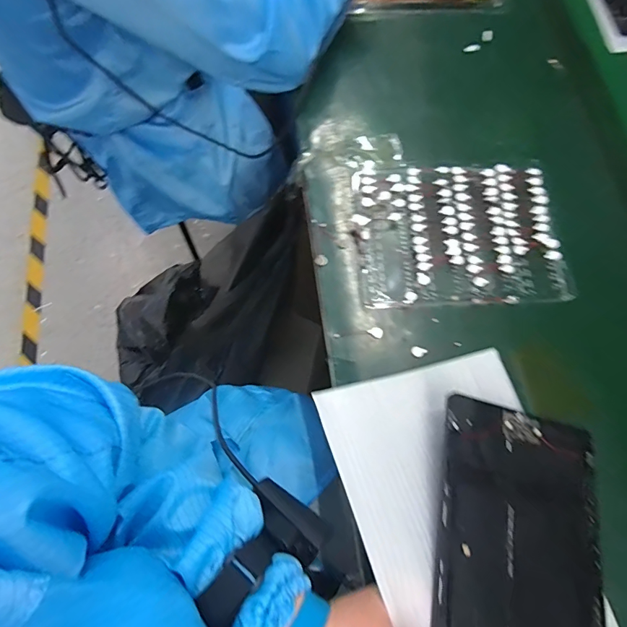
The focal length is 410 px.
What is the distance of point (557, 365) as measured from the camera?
41.7cm

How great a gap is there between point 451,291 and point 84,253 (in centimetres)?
113.5

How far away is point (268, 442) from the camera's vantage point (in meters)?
0.50

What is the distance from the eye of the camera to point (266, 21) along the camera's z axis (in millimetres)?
420

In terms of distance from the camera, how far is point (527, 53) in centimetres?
52.4

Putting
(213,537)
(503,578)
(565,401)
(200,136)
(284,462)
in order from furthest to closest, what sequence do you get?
(200,136), (284,462), (565,401), (503,578), (213,537)

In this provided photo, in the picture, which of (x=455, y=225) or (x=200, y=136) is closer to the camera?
(x=455, y=225)

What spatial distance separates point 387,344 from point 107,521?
0.27 metres

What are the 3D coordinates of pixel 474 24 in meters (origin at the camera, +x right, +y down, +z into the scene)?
(0.214, -0.382, 0.541)

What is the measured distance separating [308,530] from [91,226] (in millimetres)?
1197

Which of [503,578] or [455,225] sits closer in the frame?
[503,578]

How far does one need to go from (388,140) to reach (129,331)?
0.74m

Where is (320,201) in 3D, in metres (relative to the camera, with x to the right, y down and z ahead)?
(0.008, -0.126, 0.459)

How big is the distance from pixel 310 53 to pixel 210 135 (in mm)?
254

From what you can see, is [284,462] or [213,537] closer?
[213,537]

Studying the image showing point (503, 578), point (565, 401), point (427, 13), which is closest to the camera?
point (503, 578)

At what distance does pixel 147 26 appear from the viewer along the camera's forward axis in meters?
0.44

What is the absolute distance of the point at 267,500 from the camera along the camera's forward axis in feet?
1.04

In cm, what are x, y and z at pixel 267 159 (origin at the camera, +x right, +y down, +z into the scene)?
(-7.8, -26.3, 69.6)

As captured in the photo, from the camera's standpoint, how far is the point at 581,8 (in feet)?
1.81

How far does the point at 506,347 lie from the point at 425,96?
1.064 feet

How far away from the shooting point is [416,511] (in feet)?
1.02

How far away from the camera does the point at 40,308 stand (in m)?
1.15
